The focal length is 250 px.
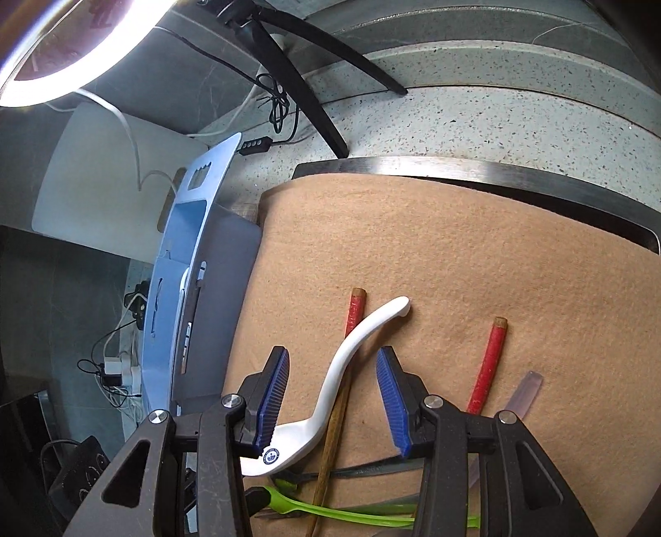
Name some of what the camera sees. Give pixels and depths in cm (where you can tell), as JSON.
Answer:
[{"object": "speckled counter", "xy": [496, 124], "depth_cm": 14.3}, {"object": "clear plastic utensil", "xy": [525, 390]}, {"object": "ring light", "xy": [83, 50]}]

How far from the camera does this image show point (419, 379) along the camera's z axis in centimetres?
9.1

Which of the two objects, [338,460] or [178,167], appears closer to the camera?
[338,460]

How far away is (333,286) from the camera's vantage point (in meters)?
0.156

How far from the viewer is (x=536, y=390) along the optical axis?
0.082 metres

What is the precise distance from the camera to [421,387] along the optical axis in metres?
0.086

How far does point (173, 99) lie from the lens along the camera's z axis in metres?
0.283

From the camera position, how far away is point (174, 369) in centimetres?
18.1

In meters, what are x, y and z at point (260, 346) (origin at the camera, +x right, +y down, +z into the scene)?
(-0.054, 0.045, 0.187)

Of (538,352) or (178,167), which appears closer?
(538,352)

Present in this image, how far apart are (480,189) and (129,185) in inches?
21.90

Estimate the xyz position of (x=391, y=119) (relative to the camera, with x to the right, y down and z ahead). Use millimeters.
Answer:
(57, -159, 201)

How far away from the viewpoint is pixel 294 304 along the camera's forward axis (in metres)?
0.172

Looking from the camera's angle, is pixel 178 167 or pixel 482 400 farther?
pixel 178 167

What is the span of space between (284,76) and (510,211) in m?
0.189

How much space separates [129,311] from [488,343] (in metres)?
0.842

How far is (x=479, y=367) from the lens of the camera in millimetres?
103

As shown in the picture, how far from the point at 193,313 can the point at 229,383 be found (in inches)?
2.83
